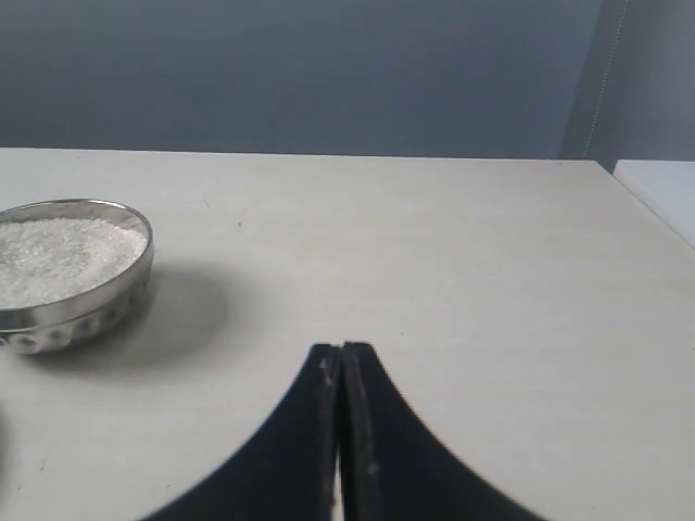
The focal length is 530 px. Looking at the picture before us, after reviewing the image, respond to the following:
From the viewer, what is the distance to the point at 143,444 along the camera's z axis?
0.315 m

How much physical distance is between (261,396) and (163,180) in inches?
13.51

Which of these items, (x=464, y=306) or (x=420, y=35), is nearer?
(x=464, y=306)

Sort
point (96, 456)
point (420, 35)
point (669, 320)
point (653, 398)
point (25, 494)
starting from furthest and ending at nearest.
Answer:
point (420, 35)
point (669, 320)
point (653, 398)
point (96, 456)
point (25, 494)

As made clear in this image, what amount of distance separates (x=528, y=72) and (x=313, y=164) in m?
0.479

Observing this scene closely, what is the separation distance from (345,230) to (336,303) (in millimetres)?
116

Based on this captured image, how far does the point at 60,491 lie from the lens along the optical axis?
28.8 cm

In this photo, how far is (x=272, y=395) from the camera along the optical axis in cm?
34.9

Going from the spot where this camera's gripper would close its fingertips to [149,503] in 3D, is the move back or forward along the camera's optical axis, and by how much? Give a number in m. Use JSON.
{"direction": "forward", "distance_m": 0.164}

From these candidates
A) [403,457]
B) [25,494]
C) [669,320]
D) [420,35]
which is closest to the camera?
[403,457]

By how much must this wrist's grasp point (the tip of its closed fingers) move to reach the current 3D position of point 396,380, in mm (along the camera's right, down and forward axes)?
(35, 65, 244)

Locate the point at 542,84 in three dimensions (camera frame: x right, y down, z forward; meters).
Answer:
(0.342, -0.268, 0.937)

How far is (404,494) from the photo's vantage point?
0.211ft

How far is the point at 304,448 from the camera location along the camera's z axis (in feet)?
0.247

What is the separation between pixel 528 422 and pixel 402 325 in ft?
0.372

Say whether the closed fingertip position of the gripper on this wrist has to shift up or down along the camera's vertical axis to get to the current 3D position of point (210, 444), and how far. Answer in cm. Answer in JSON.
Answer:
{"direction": "down", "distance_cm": 8.9}

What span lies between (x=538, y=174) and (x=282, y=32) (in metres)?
0.451

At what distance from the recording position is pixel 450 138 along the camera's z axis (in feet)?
3.180

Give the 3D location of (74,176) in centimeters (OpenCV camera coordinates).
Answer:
(-30.5, -7.0, 60.6)

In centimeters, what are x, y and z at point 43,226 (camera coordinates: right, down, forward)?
(-22.8, -0.9, 40.8)

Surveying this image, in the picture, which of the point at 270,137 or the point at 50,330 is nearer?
the point at 50,330

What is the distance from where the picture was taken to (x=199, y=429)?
1.066ft

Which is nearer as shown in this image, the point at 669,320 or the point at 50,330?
the point at 50,330

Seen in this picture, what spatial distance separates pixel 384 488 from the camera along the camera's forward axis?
0.065 m

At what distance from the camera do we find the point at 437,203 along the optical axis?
0.586 m

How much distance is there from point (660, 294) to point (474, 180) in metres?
0.242

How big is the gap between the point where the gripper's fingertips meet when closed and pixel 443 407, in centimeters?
24.7
